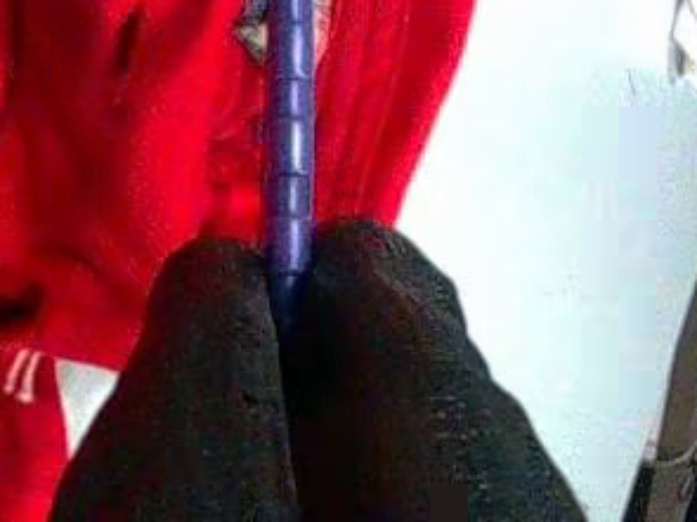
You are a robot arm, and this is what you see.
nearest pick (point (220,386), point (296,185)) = point (220,386)
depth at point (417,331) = 8cm
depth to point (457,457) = 7cm
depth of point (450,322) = 8cm
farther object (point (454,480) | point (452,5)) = point (452,5)
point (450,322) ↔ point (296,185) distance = 2cm
